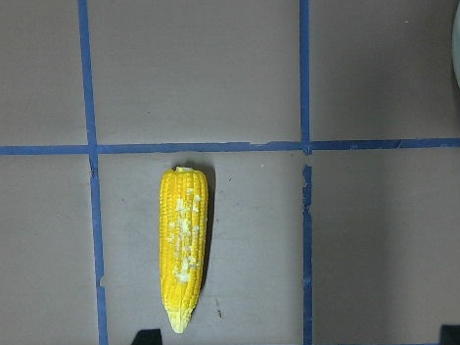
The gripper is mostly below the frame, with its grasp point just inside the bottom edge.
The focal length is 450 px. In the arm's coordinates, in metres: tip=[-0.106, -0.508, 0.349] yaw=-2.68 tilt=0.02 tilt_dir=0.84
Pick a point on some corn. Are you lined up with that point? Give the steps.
Corn: at (184, 185)
Going straight down, the gripper lands at: (278, 190)
Gap right in the picture ≈ -0.099 m
Gap up in the picture ≈ 0.012 m
Picture right, in the arm's axes = (cos(yaw), sin(yaw)) = (cos(-2.68), sin(-2.68)) = (-0.895, -0.445)
Picture up, in the arm's axes = (-sin(yaw), cos(yaw)) = (0.445, -0.895)
Move = gap right × picture right + gap up × picture up = -0.099 × (-0.895, -0.445) + 0.012 × (0.445, -0.895) = (0.094, 0.033) m
New position = tip + move = (-0.106, -0.508) + (0.094, 0.033) = (-0.012, -0.475) m
Distance to move = √(0.094² + 0.033²) = 0.100 m
Lined up (within 0.02 m)? 0.100 ≥ 0.02, so no
